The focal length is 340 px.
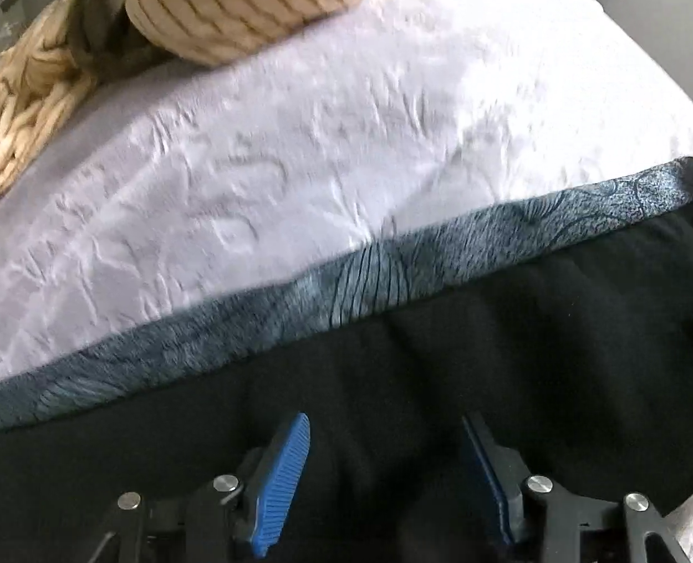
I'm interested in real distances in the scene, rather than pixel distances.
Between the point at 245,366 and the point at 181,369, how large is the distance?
33 millimetres

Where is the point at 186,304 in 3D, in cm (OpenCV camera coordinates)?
(-8.5, 1.0, 16.6)

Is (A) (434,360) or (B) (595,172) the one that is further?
(B) (595,172)

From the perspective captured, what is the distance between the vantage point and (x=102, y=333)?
163 millimetres

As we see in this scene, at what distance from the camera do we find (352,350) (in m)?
0.15

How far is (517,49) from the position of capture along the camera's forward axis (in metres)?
0.24

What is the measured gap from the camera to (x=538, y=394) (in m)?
0.13

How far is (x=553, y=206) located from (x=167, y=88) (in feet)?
1.03

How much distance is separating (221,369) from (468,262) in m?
0.13

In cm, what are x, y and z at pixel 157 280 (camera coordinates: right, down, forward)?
(-10.5, -0.3, 16.9)

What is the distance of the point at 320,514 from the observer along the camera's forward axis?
111 millimetres

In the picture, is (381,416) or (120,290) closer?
(381,416)

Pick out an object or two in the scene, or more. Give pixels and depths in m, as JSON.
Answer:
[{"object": "bed cover", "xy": [323, 133], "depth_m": 0.186}, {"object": "pants", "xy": [434, 394], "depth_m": 0.131}]

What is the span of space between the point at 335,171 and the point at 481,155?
8.8 cm

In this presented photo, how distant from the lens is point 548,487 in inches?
2.45

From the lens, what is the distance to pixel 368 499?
11.3 cm

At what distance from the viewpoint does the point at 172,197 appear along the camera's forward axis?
0.18 metres

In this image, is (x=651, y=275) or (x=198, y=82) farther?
(x=198, y=82)
